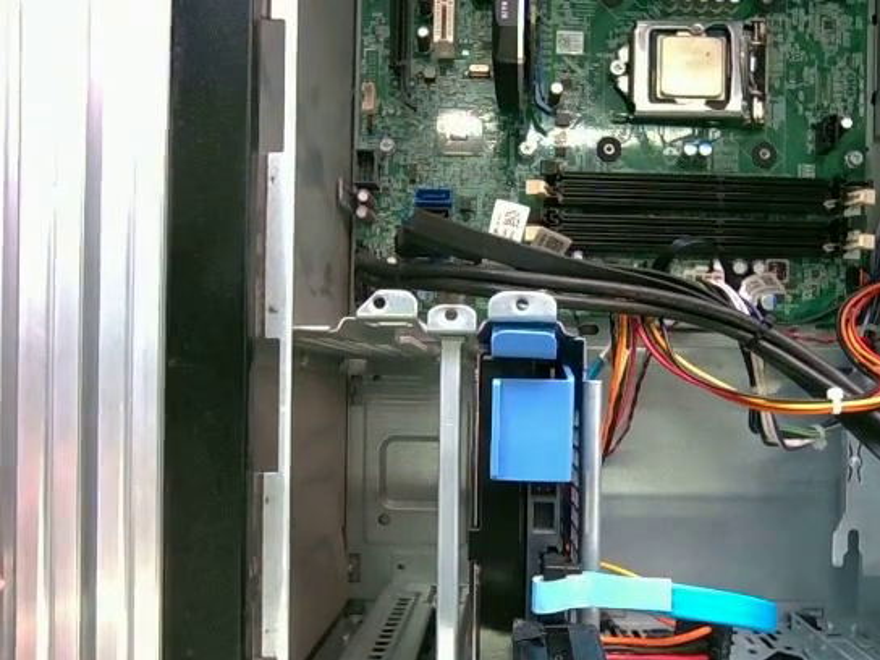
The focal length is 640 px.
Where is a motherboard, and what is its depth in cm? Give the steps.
Location: (612, 130)
Opposite edges: (356, 160), (866, 160)
Size in pixels = 866 - 356 = 510 px
Real size: about 24.2 cm
Distance = focal length * real size / size in pixels = 640 * 24.2 / 510 = 30.4 cm
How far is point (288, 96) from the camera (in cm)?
15.2
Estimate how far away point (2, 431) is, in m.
0.314
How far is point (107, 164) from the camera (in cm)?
31.6
